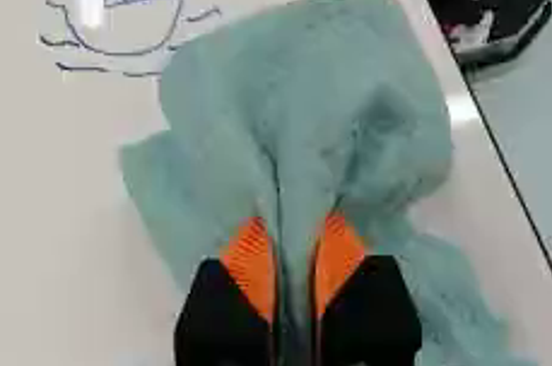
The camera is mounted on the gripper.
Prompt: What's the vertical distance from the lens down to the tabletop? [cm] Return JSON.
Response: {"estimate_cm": 26.9}

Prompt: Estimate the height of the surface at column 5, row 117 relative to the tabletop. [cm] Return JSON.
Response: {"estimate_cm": 0.0}

